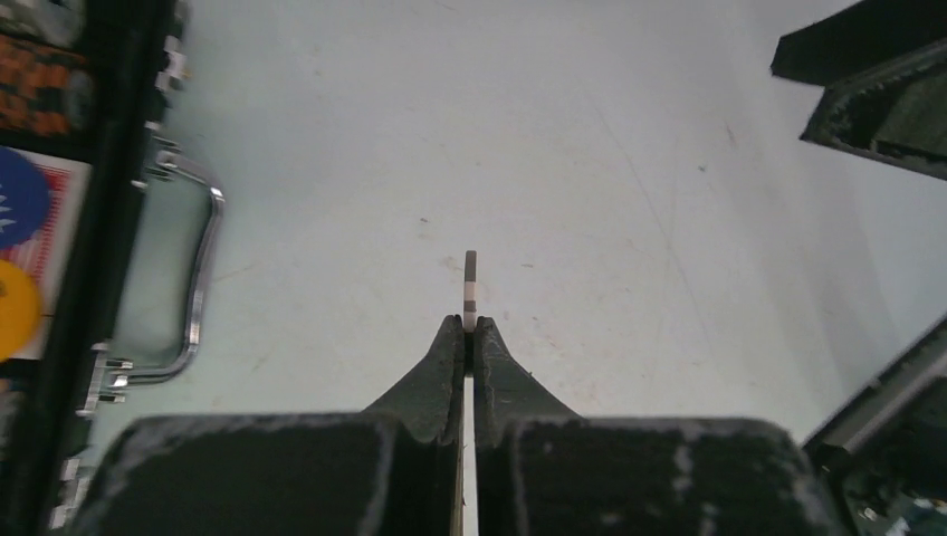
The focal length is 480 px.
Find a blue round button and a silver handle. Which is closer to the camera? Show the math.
Blue round button: pixel (25, 189), depth ≈ 20.8 cm
Silver handle: pixel (172, 164), depth ≈ 23.0 cm
Comparison: 20.8 < 23.0
Answer: blue round button
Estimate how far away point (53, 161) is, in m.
0.214
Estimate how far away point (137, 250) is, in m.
0.244
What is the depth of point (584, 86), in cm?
36.1
